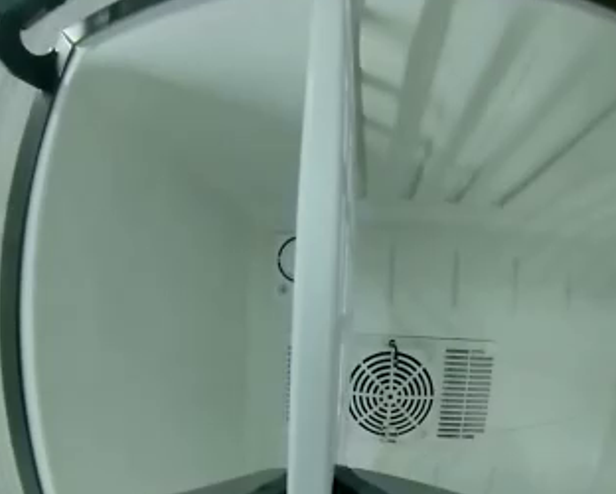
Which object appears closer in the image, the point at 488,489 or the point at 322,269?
the point at 322,269

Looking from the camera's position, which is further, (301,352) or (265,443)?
(265,443)

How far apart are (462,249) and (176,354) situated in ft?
0.826

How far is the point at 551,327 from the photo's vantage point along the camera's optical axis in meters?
0.230

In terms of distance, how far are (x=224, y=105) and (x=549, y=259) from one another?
0.981 ft

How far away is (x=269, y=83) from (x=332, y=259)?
100 millimetres

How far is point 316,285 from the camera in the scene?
0.072 m

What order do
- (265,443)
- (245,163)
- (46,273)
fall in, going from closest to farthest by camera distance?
(46,273) < (245,163) < (265,443)

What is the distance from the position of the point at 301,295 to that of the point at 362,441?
0.235 m

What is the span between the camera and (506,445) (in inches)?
8.30

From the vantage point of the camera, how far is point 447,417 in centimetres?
22.6

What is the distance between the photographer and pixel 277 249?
0.945ft

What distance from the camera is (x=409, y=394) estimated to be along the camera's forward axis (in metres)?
0.235

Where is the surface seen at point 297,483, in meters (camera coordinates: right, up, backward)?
(-0.003, -0.060, -0.061)

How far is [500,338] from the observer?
0.771 feet

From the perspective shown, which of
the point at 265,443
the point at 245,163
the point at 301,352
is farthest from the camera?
the point at 265,443

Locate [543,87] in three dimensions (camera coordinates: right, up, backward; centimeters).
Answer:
(10.2, 7.7, -11.0)

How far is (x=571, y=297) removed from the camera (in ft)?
0.761

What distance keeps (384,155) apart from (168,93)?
128mm

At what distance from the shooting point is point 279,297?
0.914 feet

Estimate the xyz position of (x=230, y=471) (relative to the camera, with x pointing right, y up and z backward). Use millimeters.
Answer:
(-73, -196, -214)

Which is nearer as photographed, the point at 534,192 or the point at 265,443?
the point at 534,192

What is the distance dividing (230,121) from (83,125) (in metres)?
0.075
